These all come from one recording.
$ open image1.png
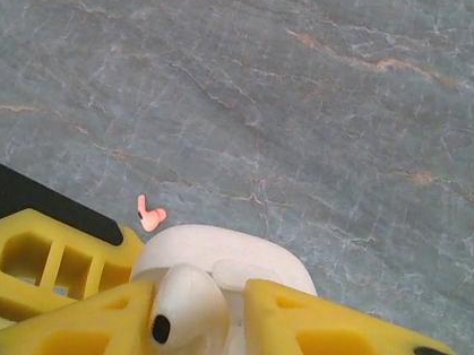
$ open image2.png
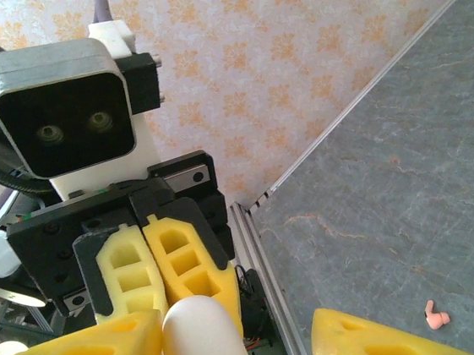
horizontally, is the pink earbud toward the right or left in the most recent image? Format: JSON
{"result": "right"}
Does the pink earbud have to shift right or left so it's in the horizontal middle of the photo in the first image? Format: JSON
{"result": "right"}
